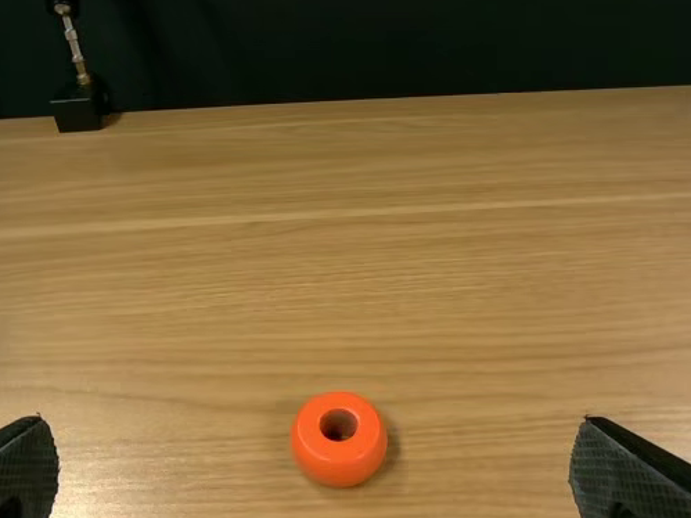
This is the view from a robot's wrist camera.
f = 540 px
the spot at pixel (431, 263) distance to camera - 36.8 cm.
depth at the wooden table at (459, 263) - 36.8 cm.
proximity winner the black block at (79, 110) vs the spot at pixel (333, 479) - The spot at pixel (333, 479).
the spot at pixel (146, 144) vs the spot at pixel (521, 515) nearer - The spot at pixel (521, 515).
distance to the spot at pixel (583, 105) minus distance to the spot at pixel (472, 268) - 22.0 cm.
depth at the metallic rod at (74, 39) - 54.2 cm.
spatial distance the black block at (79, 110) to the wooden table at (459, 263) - 42.3 cm.
